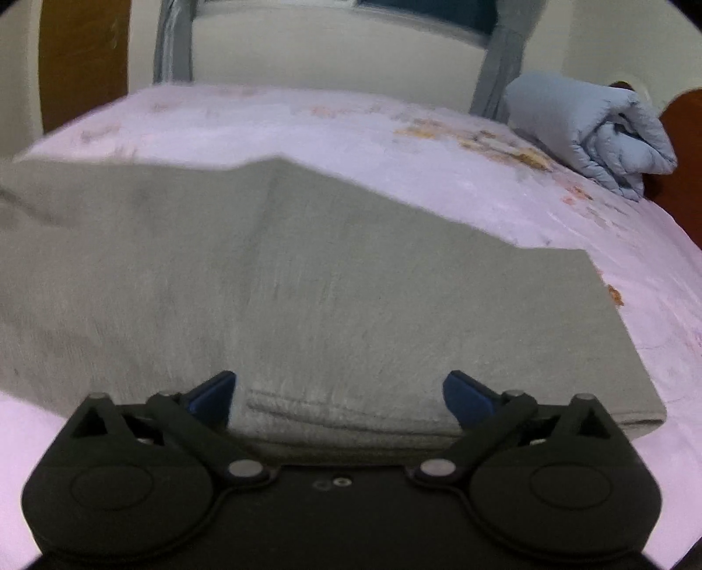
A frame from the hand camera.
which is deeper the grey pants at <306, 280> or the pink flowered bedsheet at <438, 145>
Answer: The pink flowered bedsheet
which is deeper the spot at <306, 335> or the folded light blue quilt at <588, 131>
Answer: The folded light blue quilt at <588, 131>
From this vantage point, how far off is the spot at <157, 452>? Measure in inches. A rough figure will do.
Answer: 2 inches
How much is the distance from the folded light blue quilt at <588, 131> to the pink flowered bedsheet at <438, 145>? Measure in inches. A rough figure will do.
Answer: 21 inches
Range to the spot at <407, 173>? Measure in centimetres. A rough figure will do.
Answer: 37 centimetres
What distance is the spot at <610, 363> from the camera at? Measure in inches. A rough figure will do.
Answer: 7 inches
